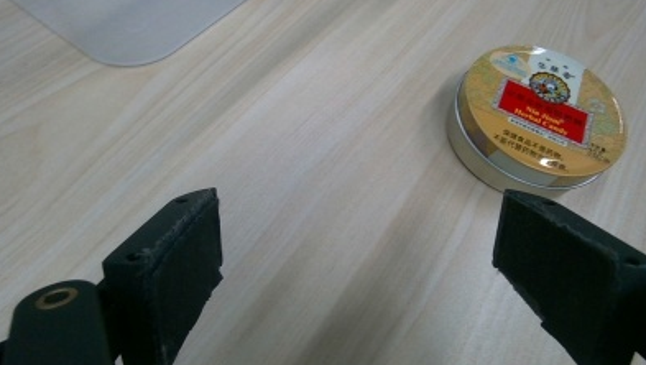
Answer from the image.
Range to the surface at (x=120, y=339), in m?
about 0.065 m
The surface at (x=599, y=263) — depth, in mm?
about 64 mm
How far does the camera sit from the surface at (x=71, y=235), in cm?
about 13.6 cm
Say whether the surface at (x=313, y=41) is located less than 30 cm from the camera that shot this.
yes
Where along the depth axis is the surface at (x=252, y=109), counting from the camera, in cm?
about 16.7 cm
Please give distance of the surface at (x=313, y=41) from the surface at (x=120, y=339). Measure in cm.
about 16.5 cm
